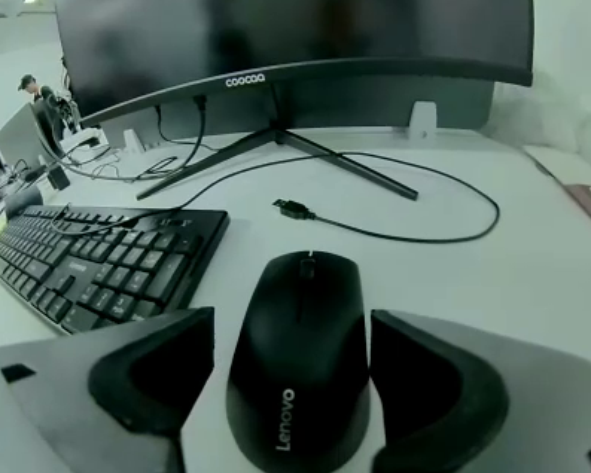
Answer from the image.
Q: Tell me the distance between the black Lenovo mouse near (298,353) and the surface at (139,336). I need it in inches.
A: 2.4
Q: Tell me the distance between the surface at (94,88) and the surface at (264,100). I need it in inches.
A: 10.2
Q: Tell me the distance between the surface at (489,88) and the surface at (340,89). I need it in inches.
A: 8.8
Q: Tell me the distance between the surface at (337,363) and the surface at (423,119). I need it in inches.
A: 13.1
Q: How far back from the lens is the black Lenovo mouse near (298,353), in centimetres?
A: 9.1
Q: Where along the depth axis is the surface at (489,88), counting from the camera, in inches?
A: 8.6
